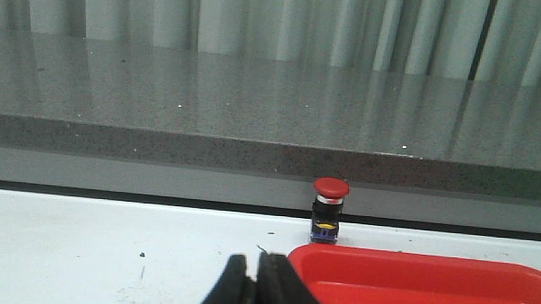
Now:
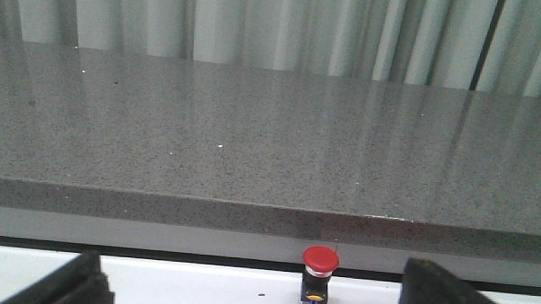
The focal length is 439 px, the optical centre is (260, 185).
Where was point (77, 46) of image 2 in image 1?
[85, 37]
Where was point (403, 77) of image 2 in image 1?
[403, 68]
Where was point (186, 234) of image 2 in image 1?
[194, 176]
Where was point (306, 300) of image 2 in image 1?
[317, 231]
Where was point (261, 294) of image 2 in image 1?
[270, 233]
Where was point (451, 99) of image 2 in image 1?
[452, 84]
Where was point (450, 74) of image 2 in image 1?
[449, 67]
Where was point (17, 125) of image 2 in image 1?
[27, 82]
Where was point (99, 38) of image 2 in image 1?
[106, 32]
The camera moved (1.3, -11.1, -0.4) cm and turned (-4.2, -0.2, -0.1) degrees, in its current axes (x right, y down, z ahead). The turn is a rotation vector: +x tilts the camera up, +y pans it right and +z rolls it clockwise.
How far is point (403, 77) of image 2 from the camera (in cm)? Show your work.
In image 1: (403, 68)
Lens distortion: small
With the camera's turn undone = (403, 68) rotated by (4.2, 0.2, 0.1) degrees = (408, 33)
Parallax in y = 33 − 77 = -44 px
Pixels from centre = 33 − 185 = -152 px
Depth = (focal length × move down − pixels from centre × move ahead) / parallax = (439 × (-11.1) − (-152) × (-0.4)) / (-44) = (-4872.9 − 60.8) / (-44) = -4933.7 / (-44) = 112.1 cm
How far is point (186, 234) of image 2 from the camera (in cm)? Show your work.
In image 1: (194, 176)
Lens distortion: small
With the camera's turn undone = (194, 176) rotated by (4.2, 0.2, 0.1) degrees = (195, 144)
Parallax in y = 144 − 234 = -90 px
Pixels from centre = 144 − 185 = -41 px
Depth = (focal length × move down − pixels from centre × move ahead) / parallax = (439 × (-11.1) − (-41) × (-0.4)) / (-90) = (-4872.9 − 16.4) / (-90) = -4889.3 / (-90) = 54.3 cm
